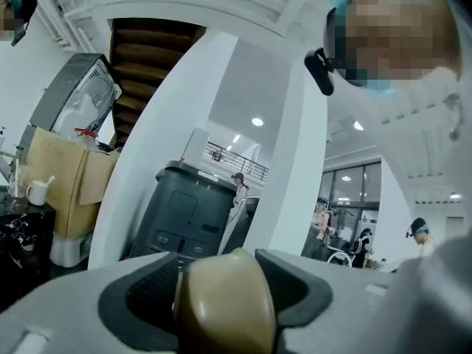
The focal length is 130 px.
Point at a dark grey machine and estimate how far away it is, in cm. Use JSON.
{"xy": [185, 218], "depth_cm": 80.1}
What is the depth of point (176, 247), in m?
0.779
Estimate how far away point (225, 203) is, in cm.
89.7
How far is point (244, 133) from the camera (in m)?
5.678
